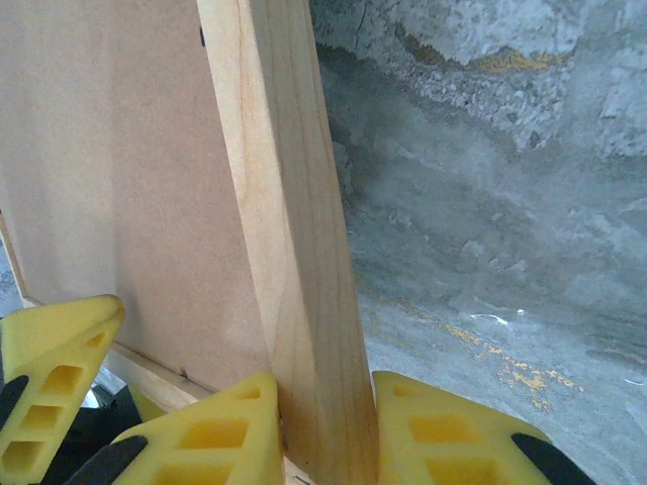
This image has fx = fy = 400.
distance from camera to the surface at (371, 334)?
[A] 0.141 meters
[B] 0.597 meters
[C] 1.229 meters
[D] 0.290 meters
[A]
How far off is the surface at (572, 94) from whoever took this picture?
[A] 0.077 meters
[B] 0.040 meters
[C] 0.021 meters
[A]
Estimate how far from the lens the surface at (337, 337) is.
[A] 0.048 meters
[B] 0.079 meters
[B]
